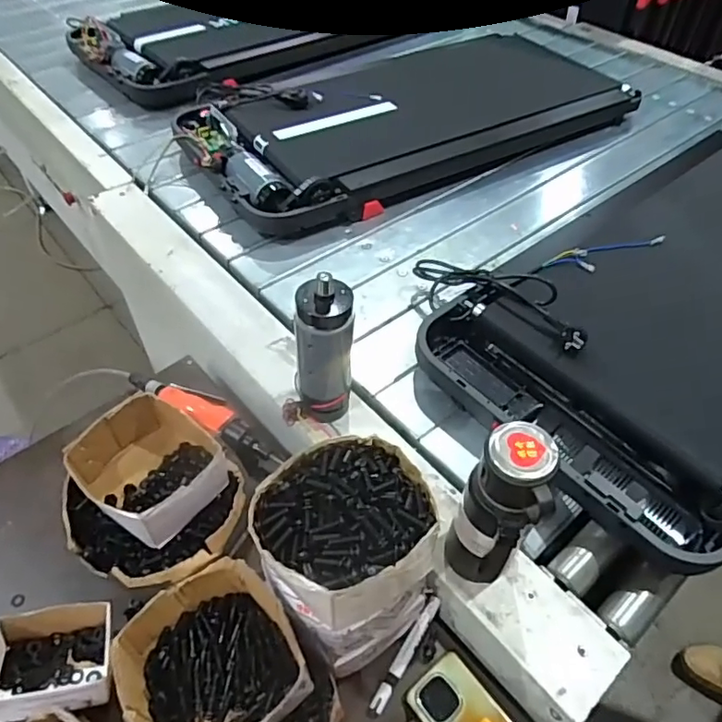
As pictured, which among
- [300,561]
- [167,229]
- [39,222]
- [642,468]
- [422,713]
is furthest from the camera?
[39,222]

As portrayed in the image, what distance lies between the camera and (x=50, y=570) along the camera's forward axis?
73.5 centimetres

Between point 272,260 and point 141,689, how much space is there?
0.711m

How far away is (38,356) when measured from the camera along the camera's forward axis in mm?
1737

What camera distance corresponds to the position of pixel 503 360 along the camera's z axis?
842mm

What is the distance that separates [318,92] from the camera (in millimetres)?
1222

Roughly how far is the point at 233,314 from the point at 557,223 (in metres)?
0.625

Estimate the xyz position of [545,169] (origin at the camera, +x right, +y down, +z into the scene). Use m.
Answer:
(0.419, -0.436, 1.262)

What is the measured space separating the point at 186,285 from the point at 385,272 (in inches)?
13.79

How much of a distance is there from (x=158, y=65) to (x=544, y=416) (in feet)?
4.135

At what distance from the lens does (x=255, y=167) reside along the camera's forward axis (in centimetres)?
105.9

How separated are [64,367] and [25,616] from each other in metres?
1.310

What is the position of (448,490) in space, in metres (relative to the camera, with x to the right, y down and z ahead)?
(0.114, 0.170, 0.729)

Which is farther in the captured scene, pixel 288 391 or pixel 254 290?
pixel 254 290

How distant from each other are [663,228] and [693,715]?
1050 millimetres

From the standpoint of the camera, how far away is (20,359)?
5.681ft

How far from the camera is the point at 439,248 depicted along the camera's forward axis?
1051mm

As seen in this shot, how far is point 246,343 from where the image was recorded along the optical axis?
87.9 centimetres

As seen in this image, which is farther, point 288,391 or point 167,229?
point 167,229

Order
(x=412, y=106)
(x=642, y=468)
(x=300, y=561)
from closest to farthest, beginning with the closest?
(x=300, y=561)
(x=642, y=468)
(x=412, y=106)

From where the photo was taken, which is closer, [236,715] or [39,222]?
[236,715]

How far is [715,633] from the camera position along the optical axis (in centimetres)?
142.0

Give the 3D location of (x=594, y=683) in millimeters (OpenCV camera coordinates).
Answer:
(244, 338, 581)
